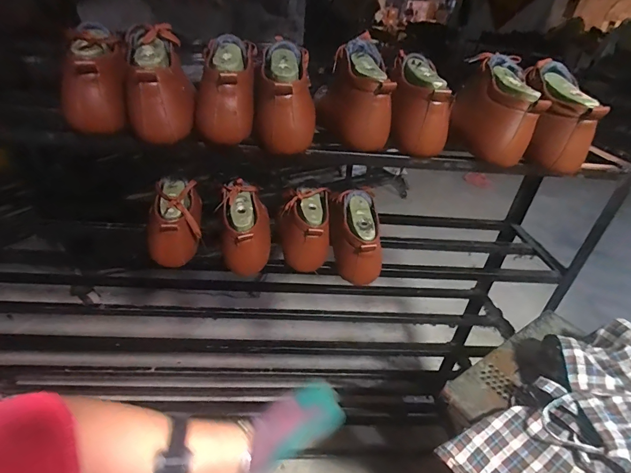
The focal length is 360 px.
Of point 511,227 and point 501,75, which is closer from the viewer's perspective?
point 501,75

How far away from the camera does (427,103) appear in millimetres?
521

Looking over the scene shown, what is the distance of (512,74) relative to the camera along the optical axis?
57.4 cm

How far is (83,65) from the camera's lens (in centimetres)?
44.1

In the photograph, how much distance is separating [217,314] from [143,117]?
516 millimetres

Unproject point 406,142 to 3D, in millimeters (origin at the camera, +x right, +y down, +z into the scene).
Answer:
(142, -146, 560)

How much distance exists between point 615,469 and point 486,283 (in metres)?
0.628

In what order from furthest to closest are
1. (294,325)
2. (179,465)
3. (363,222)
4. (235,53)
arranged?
(294,325) → (363,222) → (235,53) → (179,465)

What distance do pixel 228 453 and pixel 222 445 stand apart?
0.41 inches

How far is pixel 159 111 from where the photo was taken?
0.479m

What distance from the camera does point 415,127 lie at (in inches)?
21.31

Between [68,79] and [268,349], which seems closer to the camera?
[68,79]

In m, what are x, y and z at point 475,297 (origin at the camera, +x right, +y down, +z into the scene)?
(0.453, 0.174, 1.024)

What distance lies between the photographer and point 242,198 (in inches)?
25.05

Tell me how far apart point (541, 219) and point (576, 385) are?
91.70 inches

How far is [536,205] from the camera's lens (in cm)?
244.6

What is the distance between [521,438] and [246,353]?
95.5 cm

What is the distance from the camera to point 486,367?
596 millimetres

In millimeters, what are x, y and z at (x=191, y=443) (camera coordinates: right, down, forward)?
(-130, 218, 380)

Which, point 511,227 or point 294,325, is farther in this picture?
point 294,325

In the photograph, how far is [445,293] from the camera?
3.389 feet

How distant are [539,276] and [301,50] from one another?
61.7cm

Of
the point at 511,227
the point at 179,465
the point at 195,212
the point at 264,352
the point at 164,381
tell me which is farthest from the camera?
the point at 264,352
